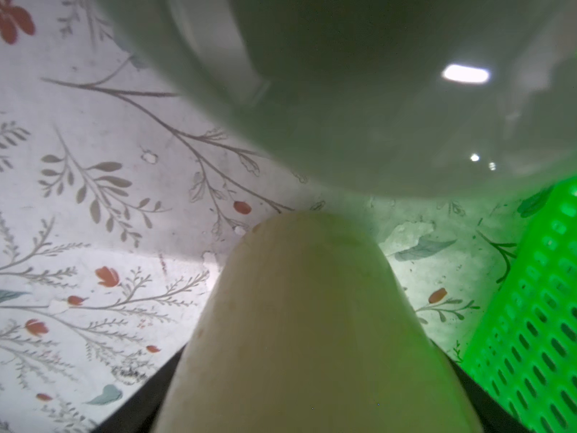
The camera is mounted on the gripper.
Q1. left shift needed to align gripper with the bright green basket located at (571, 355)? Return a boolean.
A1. false

